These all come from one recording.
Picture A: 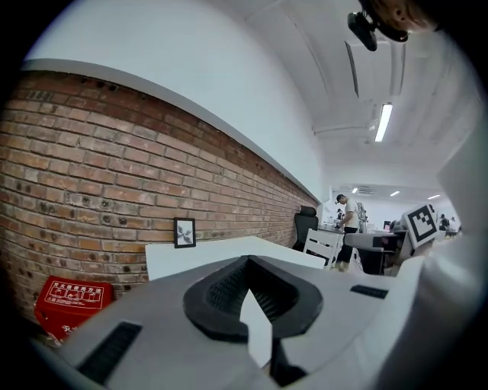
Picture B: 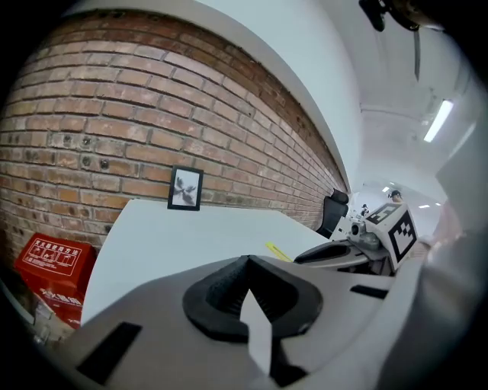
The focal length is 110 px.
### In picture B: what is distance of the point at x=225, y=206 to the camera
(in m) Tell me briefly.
Around 0.54 m.

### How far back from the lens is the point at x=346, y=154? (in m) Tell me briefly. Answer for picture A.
Somewhere near 2.80 m.

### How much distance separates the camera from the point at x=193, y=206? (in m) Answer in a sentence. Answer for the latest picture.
I'd estimate 0.39 m.

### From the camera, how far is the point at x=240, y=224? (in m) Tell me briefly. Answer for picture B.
Estimated at 0.41 m.

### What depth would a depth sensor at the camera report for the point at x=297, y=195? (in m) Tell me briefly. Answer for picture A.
Approximately 1.77 m.

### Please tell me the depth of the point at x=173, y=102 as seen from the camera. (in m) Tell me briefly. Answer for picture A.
0.41 m, roughly.

